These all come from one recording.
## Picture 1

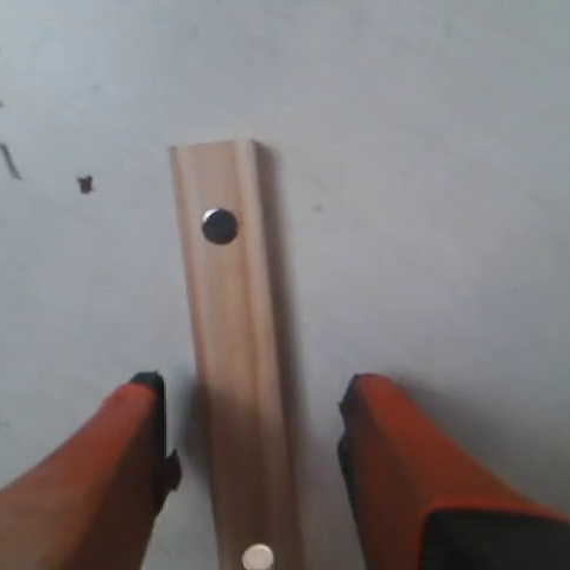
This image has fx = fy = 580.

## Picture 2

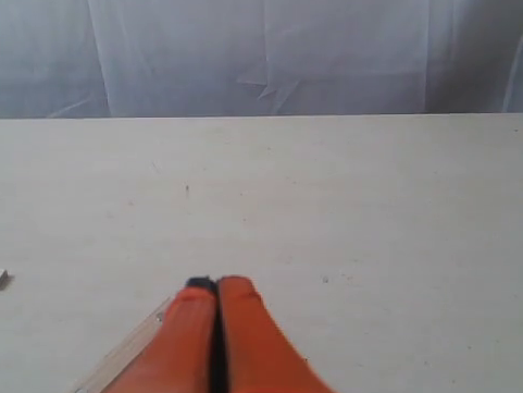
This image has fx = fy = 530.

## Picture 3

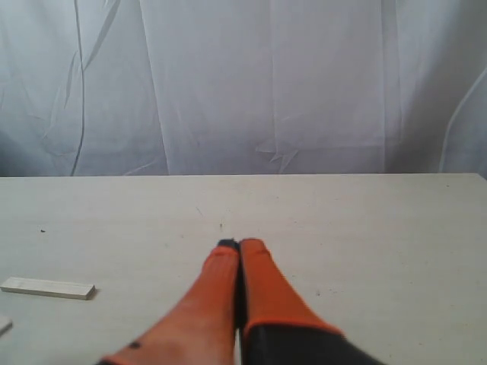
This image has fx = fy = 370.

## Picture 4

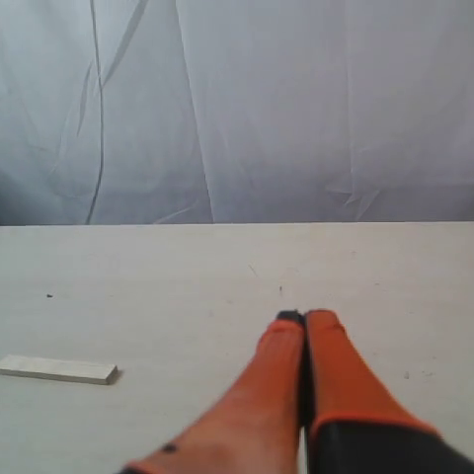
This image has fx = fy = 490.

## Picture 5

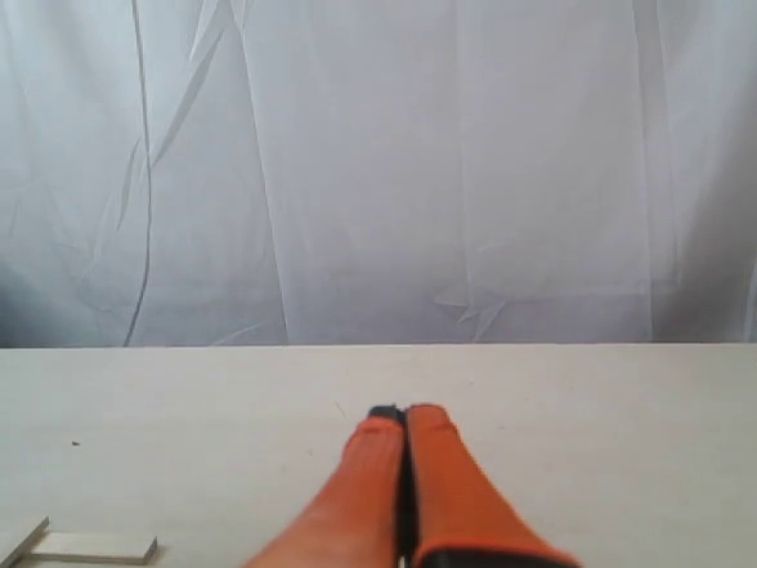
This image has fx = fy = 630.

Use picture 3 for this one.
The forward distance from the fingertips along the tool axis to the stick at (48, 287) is 26.9 cm.
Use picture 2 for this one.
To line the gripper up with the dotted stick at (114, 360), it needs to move 6.8 cm to the left.
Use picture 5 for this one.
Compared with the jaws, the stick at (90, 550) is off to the left.
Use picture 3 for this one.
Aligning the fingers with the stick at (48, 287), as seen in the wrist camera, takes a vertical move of 21.7 cm down.
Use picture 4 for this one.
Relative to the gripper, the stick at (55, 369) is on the left.
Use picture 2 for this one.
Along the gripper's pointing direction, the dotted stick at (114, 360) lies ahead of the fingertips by 19.4 cm.
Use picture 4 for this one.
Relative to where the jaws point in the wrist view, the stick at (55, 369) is 21.4 cm down.
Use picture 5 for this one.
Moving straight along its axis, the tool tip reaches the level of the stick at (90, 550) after 24.7 cm.
